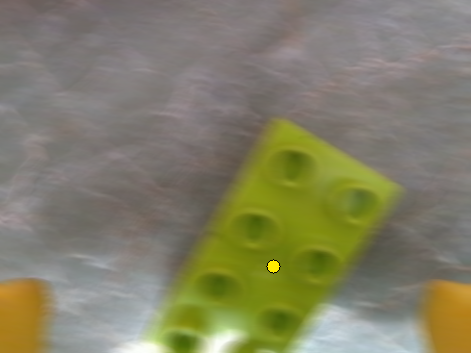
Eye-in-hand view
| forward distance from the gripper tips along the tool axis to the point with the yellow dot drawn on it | 6 mm |
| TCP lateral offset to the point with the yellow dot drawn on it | right: 9 mm |
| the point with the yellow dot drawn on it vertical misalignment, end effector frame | up: 5 mm |
